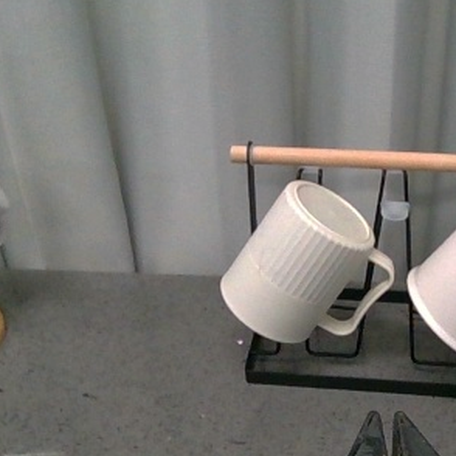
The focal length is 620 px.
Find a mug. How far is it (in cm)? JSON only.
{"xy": [310, 244], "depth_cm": 41.9}
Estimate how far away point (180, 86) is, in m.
0.548
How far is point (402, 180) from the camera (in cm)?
50.5
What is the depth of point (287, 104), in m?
0.566
